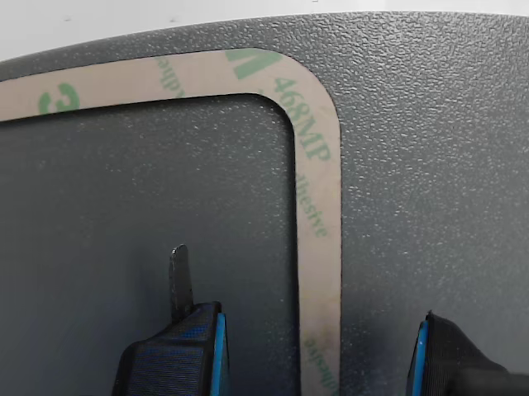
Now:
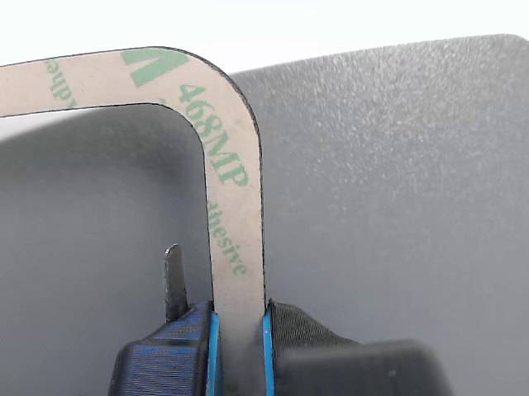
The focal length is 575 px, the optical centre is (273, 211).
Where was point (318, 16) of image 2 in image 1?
out of view
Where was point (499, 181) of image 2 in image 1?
out of view
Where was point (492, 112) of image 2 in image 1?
out of view
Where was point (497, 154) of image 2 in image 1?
out of view
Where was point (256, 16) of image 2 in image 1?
out of view
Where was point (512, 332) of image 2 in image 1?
out of view
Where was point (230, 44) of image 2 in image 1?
out of view
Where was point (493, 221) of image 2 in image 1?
out of view
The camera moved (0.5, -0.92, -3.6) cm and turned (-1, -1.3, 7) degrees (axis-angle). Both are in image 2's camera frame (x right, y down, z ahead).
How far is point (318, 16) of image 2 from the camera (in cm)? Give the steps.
In image 1: out of view, so can't triangulate
Estimated depth ~ 15.9 cm
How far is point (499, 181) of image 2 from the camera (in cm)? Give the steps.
In image 1: out of view, so can't triangulate
Estimated depth ~ 17.5 cm
